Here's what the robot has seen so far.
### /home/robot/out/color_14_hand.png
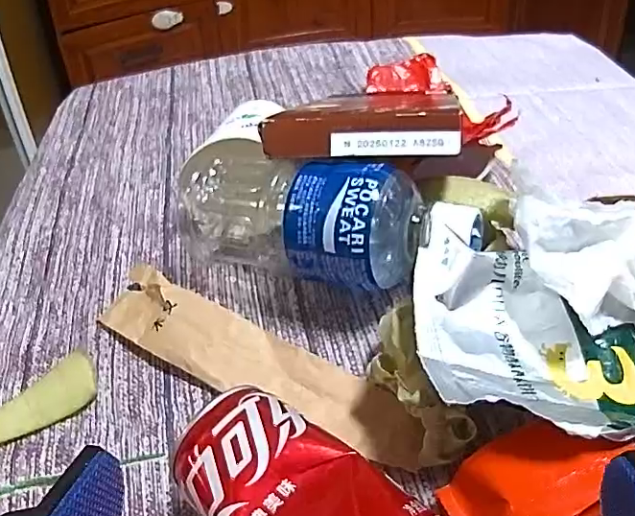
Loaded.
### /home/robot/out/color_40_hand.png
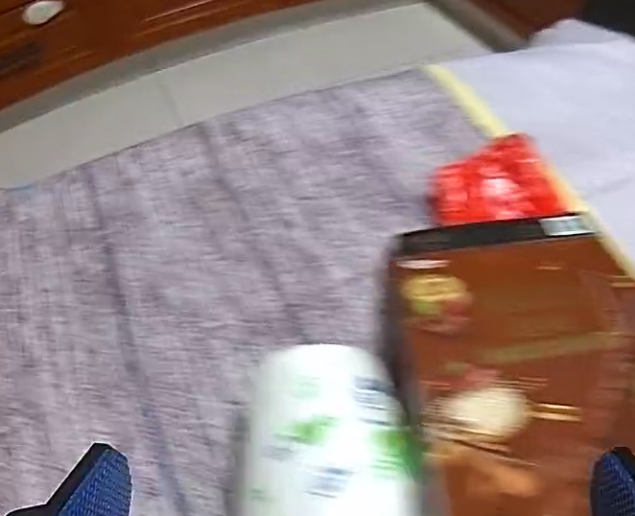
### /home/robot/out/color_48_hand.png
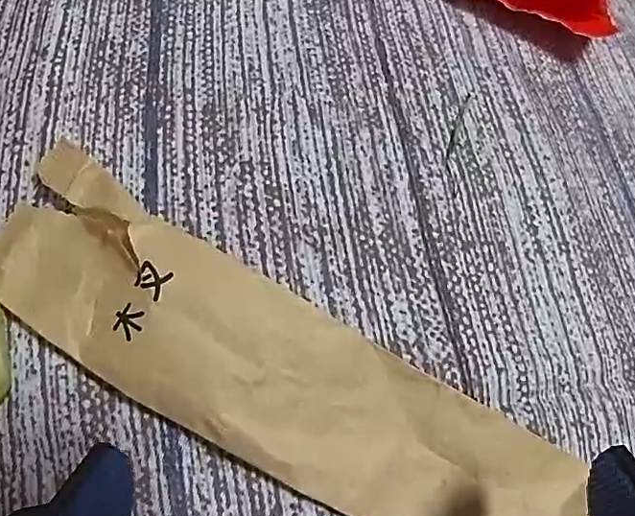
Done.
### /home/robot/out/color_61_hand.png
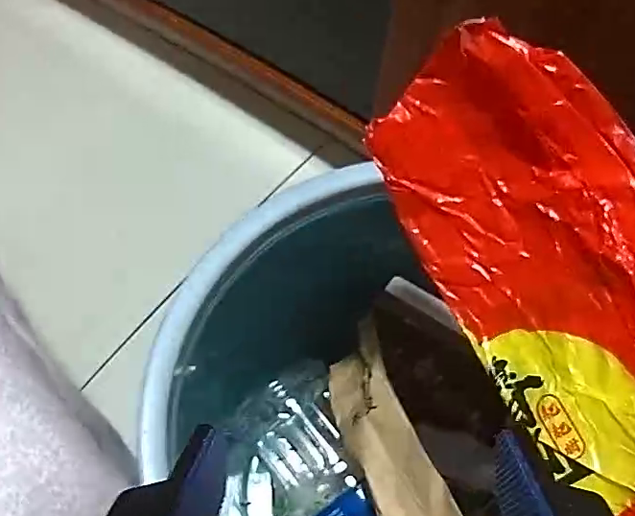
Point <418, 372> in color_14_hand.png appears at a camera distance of 21.9 cm.
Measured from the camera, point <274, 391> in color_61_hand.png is 30.1 cm away.
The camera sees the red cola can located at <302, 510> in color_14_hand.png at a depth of 18.2 cm.
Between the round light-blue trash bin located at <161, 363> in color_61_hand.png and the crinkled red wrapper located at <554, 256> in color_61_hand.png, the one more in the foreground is the crinkled red wrapper.
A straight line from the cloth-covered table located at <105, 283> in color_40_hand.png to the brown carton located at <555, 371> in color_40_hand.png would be 22.1 cm long.
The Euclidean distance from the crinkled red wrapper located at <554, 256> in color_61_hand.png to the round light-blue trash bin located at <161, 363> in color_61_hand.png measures 13.5 cm.
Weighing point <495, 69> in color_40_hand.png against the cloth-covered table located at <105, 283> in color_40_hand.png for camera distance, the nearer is the cloth-covered table located at <105, 283> in color_40_hand.png.
